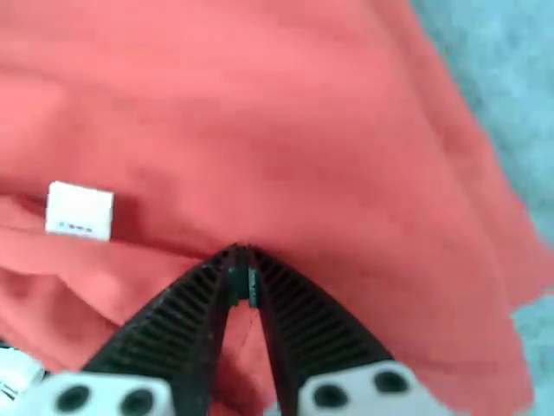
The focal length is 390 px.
Operator: Quick one: depth of pixel (168, 381) in meters? Number only.
Robot: 0.077
Operator: Find the depth of pixel (147, 359). Use meters. Number only.
Robot: 0.084
Operator: Does the gap between the lens and pixel (526, 200) exceed 0.07 m? True or false?
Robot: True
Operator: what is the distance from camera to pixel (501, 120) minus the distance to pixel (341, 381)
Use meters. Number only.
Robot: 0.026
